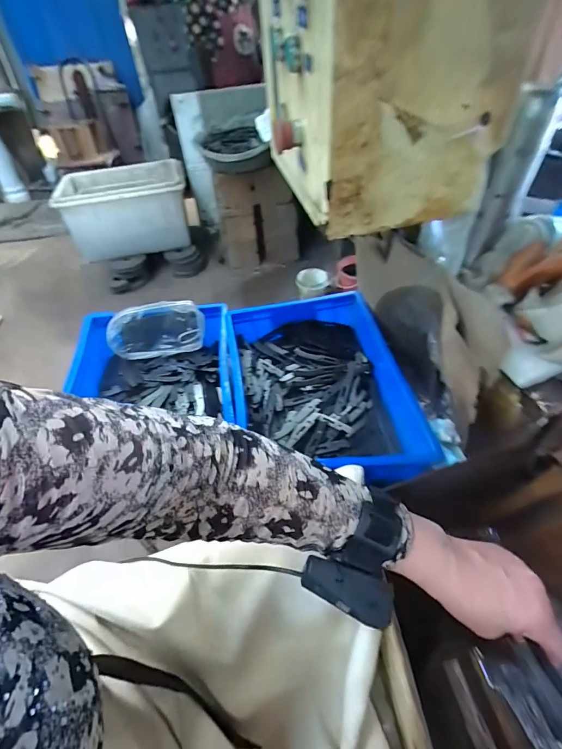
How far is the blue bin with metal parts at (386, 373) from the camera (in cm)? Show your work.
Edge pixels: (235, 419), (427, 419)
Actual size ≈ 37.4 cm
Apparent size = 427 − 235 = 192 px
Focal length ≈ 360 px
Distance = focal length × actual size ÷ apparent size = 360 × 37.4 ÷ 192 = 70.1 cm
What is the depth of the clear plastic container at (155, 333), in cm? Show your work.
Edge pixels: (105, 336), (204, 321)
Actual size ≈ 21.9 cm
Apparent size = √((204 − 105)² + (336 − 321)²) = 100 px
Distance = focal length × actual size ÷ apparent size = 360 × 21.9 ÷ 100 = 78.8 cm
